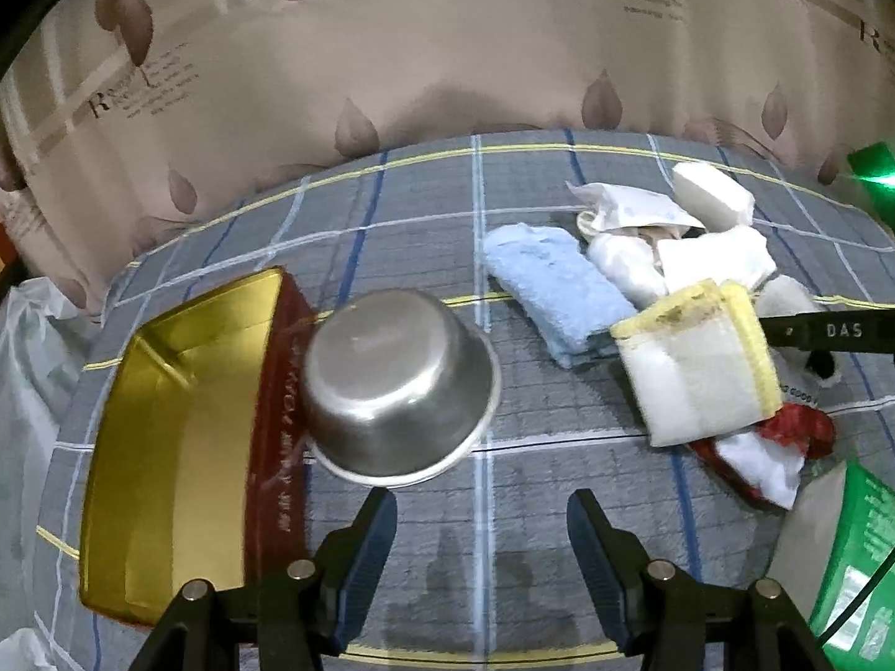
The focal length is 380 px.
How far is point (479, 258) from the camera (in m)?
0.278
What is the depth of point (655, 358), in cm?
17.2
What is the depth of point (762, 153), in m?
0.349
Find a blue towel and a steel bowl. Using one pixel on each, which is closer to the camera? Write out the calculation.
Blue towel: at (540, 267), depth ≈ 22.1 cm
Steel bowl: at (402, 385), depth ≈ 17.9 cm
Compare the depths: 17.9 < 22.1
Answer: steel bowl
